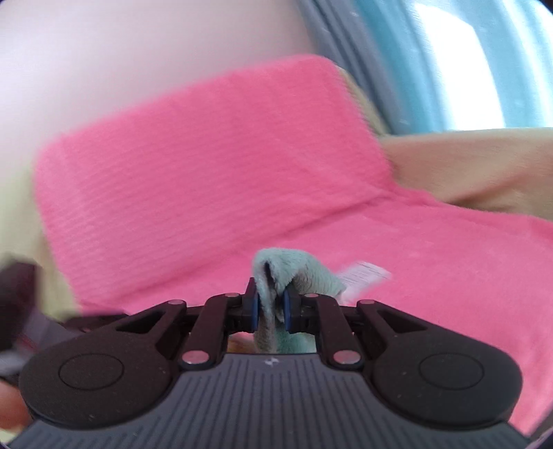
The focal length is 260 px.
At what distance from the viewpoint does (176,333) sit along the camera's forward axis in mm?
77

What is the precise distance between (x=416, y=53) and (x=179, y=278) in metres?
0.739

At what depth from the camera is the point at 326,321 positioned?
0.079 meters

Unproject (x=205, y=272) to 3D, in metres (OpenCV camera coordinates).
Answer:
(-0.099, 0.057, 0.349)

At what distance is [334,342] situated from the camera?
0.066 m

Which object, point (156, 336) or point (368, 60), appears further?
point (368, 60)

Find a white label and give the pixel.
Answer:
[363,273]

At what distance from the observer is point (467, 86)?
393 millimetres

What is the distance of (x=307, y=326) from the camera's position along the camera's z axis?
9.4 centimetres

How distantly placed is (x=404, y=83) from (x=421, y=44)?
0.133 metres

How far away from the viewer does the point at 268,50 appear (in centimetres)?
50.0

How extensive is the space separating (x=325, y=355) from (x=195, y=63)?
59.5 cm

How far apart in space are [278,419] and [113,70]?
2.104 ft

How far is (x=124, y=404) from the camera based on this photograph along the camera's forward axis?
0.039m

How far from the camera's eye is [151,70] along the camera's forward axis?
1.415ft

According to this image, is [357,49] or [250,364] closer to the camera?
[250,364]

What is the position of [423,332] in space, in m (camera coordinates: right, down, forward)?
(0.044, 0.030, 0.064)

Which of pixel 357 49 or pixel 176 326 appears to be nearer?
pixel 176 326
